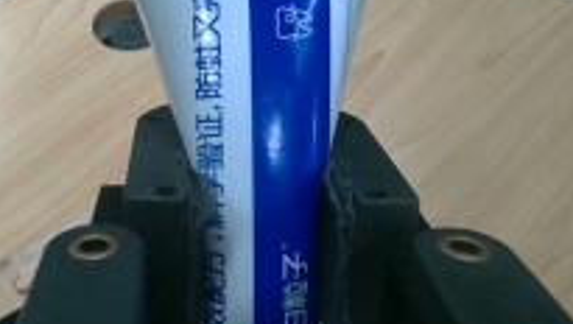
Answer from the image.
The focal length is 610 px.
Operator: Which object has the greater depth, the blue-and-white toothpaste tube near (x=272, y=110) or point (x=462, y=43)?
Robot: point (x=462, y=43)
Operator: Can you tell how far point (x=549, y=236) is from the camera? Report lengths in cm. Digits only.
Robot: 33.9
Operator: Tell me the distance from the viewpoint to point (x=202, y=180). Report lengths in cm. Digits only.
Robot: 8.6
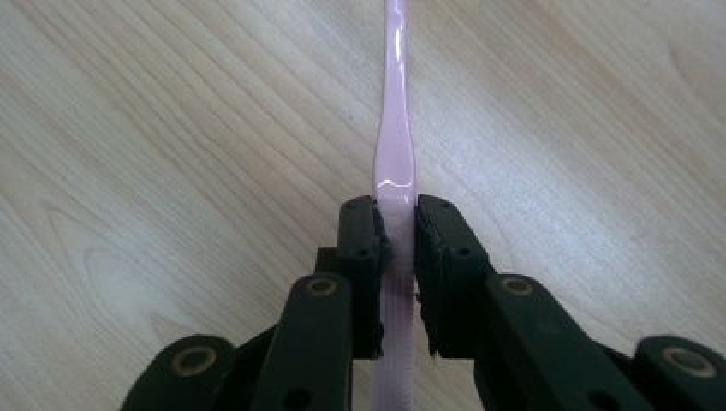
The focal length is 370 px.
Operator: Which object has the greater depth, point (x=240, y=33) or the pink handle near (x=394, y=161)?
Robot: point (x=240, y=33)
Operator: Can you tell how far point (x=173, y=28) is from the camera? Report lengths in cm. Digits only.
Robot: 16.8
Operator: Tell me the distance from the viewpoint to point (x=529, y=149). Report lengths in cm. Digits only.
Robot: 15.5
